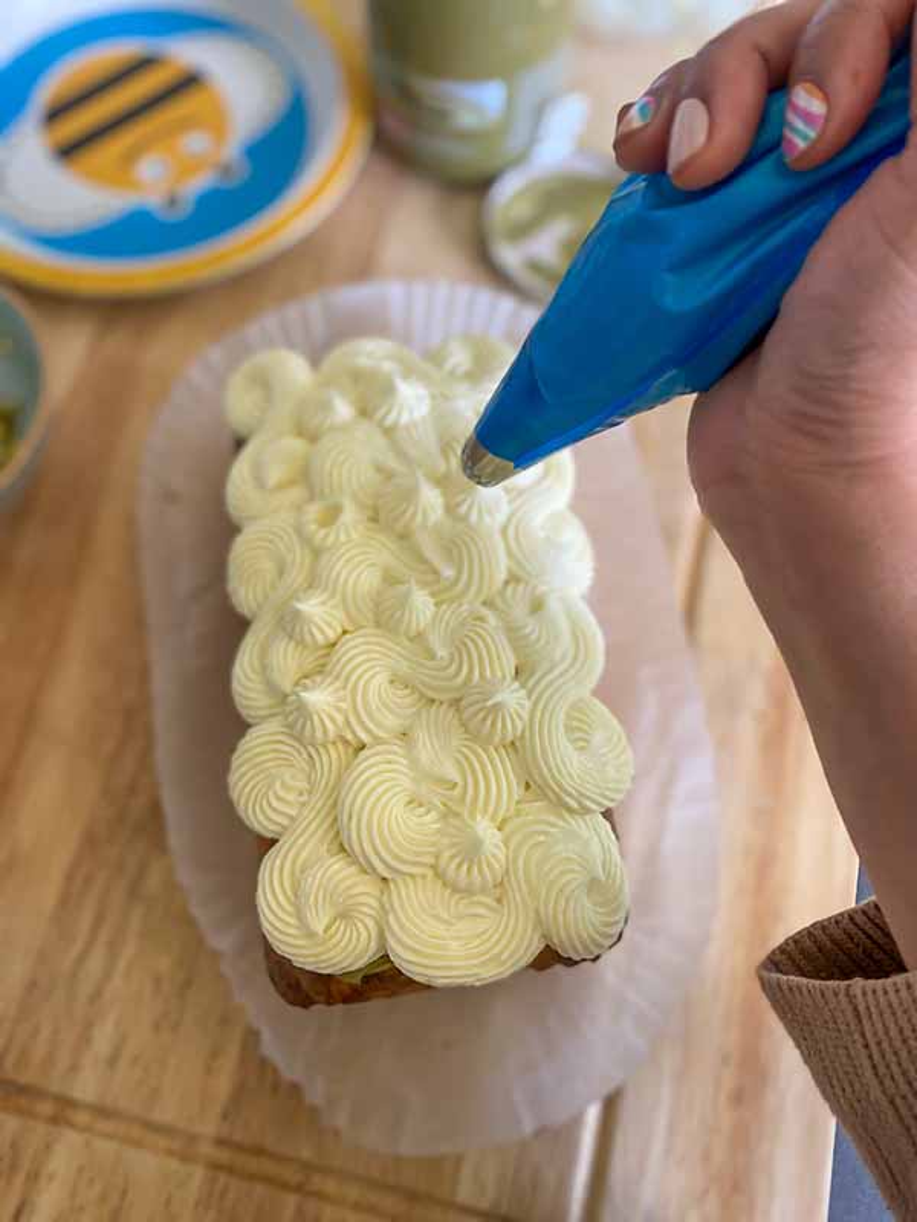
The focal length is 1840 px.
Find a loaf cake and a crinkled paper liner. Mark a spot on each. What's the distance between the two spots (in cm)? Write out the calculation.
Loaf cake: pixel (414, 682), depth ≈ 50.4 cm
Crinkled paper liner: pixel (213, 856), depth ≈ 53.7 cm
Difference in the image plane ≈ 7.9 cm
Depth difference = 53.7 - 50.4 = 3.3 cm
Total distance = √(difference in the image plane² + depth difference²) = √(7.9² + 3.3²) = 8.6 cm
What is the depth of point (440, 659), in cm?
50.2
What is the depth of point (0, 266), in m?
0.627
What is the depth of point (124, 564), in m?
0.591
